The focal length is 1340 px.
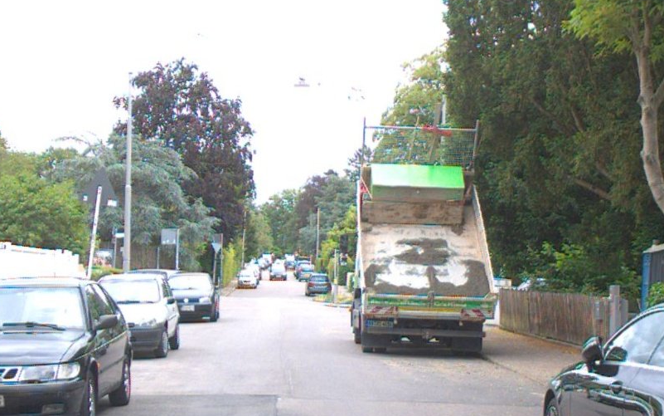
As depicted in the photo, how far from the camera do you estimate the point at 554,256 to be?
33.0 meters

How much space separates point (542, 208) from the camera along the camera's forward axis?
92.9ft

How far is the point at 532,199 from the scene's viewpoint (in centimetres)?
2836

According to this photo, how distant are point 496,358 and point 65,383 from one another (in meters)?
13.5

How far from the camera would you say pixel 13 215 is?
3708cm

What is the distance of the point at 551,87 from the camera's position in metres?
24.5

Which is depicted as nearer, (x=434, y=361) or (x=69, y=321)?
(x=69, y=321)

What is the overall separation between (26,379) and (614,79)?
18634 mm

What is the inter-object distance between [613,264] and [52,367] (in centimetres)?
1827

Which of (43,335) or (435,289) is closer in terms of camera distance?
(43,335)

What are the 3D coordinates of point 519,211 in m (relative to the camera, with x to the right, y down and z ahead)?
(4.59, 0.07, 32.89)

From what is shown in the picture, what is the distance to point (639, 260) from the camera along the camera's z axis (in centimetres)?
2865

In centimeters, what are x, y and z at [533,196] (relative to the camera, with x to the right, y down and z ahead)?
(429, -24, 2864)

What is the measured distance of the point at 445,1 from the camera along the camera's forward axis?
91.3 ft

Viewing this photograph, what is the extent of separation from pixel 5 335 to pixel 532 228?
70.4 feet

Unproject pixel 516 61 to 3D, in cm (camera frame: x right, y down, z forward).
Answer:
(361, -270, 2637)

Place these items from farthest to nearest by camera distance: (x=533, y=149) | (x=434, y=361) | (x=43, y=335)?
1. (x=533, y=149)
2. (x=434, y=361)
3. (x=43, y=335)

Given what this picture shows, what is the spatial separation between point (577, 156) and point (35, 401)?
49.1ft

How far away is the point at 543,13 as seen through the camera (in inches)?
944

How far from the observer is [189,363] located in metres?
22.2

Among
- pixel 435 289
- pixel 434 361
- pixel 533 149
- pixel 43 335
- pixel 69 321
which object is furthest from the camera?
pixel 533 149

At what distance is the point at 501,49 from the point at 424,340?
18.8 feet

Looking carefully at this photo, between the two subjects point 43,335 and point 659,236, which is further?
point 659,236
